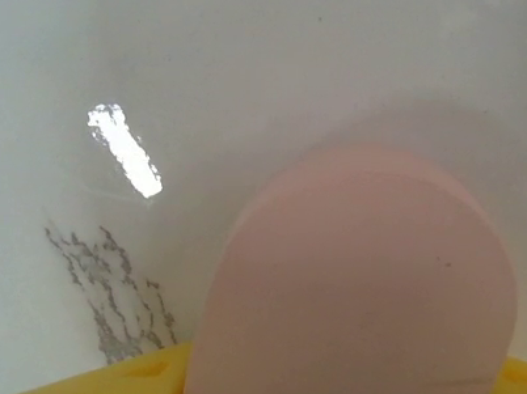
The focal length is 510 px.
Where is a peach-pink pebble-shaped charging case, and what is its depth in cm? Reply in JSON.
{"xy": [353, 335], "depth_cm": 6.5}
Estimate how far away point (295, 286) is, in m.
0.063
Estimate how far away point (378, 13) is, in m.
0.075
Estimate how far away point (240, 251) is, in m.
0.062
